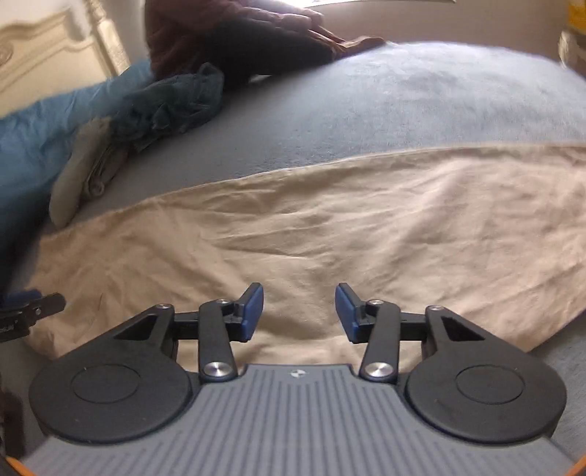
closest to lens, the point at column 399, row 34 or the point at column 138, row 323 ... the point at column 138, row 323
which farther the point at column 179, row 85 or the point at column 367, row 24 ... the point at column 367, row 24
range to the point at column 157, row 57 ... 580 mm
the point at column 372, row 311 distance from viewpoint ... 96 mm
